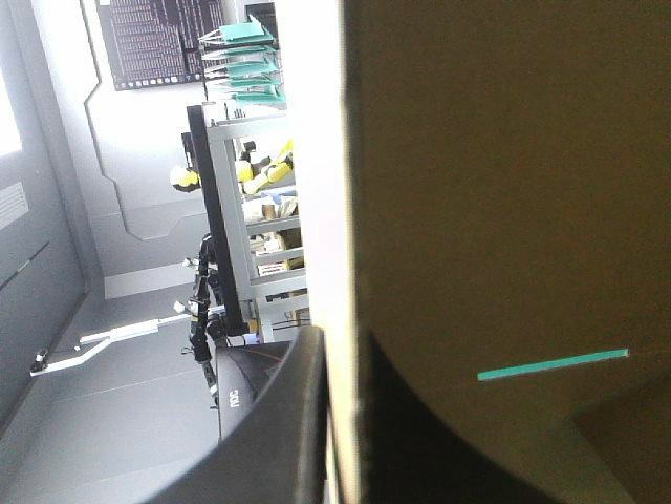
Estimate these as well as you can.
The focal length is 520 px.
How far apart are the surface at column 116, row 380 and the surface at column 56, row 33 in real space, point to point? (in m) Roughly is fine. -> 2.57 meters.
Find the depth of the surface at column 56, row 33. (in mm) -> 3801 millimeters.
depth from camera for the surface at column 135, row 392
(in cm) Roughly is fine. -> 370 centimeters.
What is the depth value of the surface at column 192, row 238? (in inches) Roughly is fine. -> 173 inches.
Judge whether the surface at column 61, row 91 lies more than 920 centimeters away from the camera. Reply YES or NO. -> NO.
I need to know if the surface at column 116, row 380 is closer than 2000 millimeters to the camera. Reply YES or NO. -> NO.
